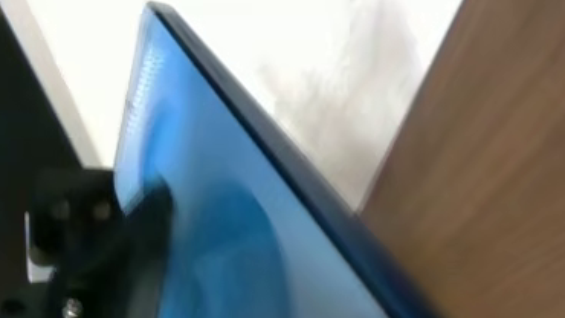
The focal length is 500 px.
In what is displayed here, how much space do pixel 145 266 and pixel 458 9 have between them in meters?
0.44

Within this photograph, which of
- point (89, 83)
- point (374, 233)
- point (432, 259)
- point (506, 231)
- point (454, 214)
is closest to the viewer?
point (89, 83)

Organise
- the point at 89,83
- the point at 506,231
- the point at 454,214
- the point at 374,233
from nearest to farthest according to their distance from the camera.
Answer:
1. the point at 89,83
2. the point at 506,231
3. the point at 454,214
4. the point at 374,233

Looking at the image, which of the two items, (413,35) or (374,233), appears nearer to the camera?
(413,35)

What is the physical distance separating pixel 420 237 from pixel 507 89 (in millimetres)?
269

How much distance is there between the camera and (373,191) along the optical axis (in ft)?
2.55

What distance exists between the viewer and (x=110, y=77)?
0.42 metres

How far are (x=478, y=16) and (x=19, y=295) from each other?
0.43 m

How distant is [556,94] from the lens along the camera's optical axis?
396 millimetres

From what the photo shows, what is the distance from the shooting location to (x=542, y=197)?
43.2 cm

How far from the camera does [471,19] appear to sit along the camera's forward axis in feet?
1.55

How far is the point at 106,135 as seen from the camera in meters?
0.49

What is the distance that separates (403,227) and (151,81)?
23.50 inches

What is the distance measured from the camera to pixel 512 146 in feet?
1.49

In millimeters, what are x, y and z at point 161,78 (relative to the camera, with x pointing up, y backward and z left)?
(23, -145, 36)

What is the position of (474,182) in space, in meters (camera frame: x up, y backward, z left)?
(-0.025, -0.520, -0.195)

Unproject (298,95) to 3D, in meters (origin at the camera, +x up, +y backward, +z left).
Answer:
(0.066, -0.530, -0.016)

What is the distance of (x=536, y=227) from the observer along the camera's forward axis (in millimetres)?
445

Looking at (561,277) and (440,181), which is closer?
(561,277)

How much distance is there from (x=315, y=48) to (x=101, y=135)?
0.23 m

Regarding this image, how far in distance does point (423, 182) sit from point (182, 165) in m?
0.53

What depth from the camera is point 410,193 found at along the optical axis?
0.66 meters

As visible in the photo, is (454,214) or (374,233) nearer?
(454,214)
